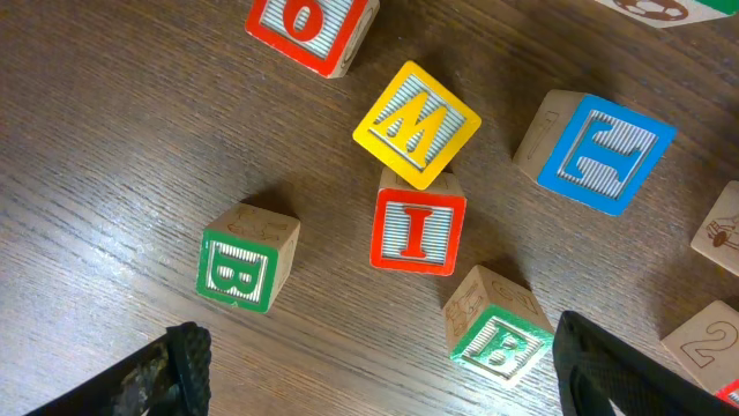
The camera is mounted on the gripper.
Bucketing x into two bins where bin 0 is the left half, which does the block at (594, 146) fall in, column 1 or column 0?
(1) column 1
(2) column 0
1
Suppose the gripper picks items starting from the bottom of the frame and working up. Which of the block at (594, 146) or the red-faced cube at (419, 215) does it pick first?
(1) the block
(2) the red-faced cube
2
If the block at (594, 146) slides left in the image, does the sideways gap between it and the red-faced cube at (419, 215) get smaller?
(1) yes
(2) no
1
